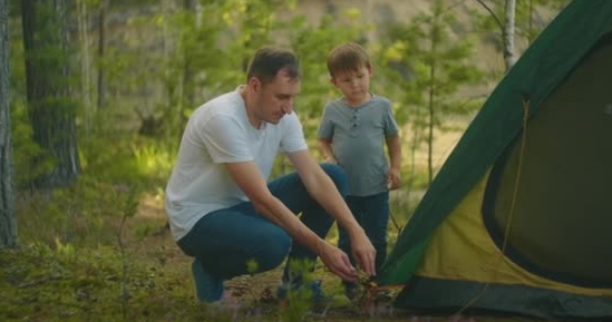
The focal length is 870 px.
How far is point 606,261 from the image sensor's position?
3.88 meters

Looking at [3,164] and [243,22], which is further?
[243,22]

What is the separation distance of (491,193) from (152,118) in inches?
340

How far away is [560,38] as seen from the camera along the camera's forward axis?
3470mm

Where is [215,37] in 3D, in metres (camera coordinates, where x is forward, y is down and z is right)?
(8.35, -1.19, -0.87)

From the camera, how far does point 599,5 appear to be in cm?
344

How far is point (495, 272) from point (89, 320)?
1752 mm

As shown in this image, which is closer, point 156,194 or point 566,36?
point 566,36

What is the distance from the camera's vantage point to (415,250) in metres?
3.74

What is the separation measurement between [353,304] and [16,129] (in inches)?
137

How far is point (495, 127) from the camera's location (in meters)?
3.61

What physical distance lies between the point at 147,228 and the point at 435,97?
3524mm

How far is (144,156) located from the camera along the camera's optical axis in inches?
361

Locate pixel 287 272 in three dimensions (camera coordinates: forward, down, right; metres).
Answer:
(4.05, 0.52, -0.09)

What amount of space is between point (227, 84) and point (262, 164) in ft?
15.5

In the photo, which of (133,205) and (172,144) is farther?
(172,144)

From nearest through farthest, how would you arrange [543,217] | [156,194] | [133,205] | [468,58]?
[133,205]
[543,217]
[468,58]
[156,194]

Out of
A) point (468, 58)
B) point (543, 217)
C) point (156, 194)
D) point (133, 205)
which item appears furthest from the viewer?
point (156, 194)

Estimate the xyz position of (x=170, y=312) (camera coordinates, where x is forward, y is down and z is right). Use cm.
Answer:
(361, 63, -57)

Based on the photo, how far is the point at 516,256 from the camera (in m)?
3.87

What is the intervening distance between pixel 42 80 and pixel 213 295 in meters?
4.04

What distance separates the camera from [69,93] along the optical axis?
747 centimetres

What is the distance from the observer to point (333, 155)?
4.39 meters
